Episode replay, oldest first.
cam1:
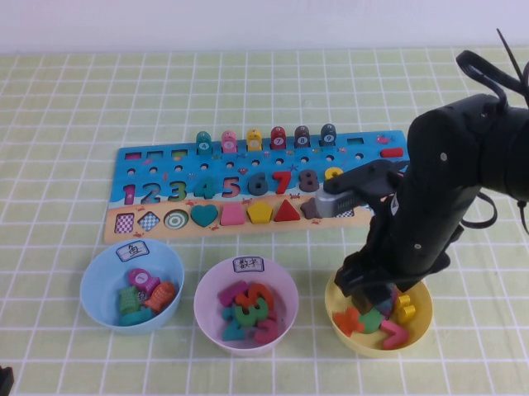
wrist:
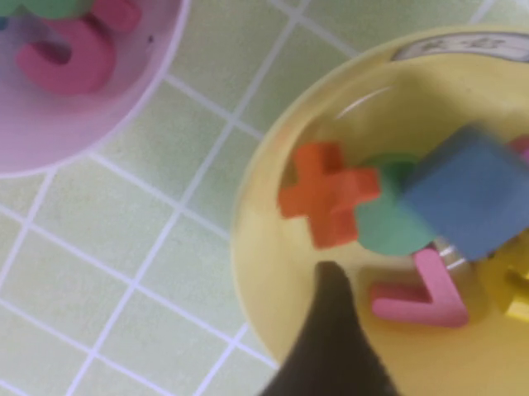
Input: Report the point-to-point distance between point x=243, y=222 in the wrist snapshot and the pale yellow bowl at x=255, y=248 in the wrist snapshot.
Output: 0.5 inches
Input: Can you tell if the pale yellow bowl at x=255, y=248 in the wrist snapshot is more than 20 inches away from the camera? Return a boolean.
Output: False
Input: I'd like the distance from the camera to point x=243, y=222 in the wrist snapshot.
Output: 6.1 inches
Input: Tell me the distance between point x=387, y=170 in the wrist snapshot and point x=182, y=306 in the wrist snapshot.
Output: 4.0 inches
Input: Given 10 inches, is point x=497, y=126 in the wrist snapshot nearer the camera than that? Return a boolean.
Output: True
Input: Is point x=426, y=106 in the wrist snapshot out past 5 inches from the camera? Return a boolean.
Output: True
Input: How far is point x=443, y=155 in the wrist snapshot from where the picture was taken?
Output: 6.1 inches
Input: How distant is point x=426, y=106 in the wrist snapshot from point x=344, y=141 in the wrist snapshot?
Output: 1.1 inches
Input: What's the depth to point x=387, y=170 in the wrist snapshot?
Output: 6.5 inches
